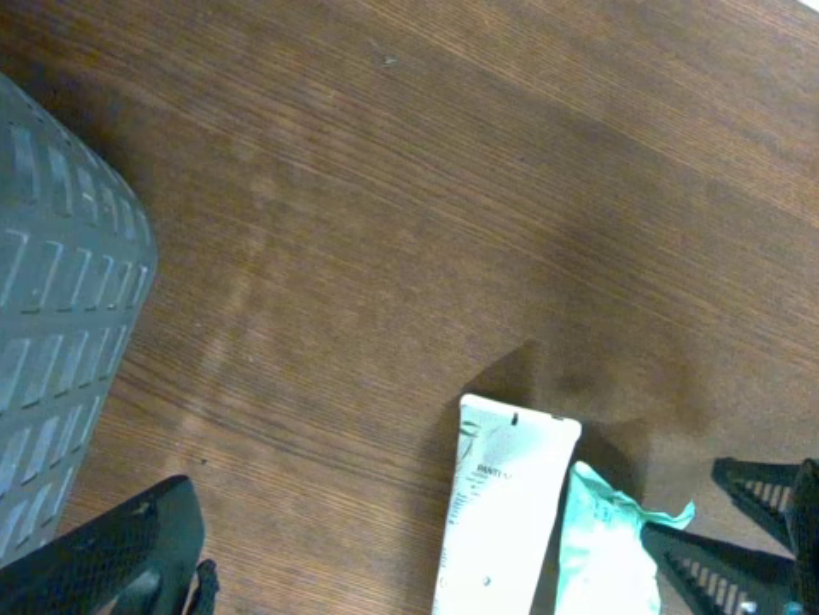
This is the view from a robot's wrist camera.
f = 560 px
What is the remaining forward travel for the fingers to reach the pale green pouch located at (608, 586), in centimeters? 15.0
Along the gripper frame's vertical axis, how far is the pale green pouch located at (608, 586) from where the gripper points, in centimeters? down by 21.9
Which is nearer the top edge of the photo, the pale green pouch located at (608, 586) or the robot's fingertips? the robot's fingertips
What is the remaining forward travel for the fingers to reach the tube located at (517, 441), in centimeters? 18.5
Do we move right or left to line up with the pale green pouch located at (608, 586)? right
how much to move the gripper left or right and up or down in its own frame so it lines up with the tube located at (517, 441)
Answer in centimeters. right by 2.1 / down by 13.9
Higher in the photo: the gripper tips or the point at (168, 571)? the gripper tips
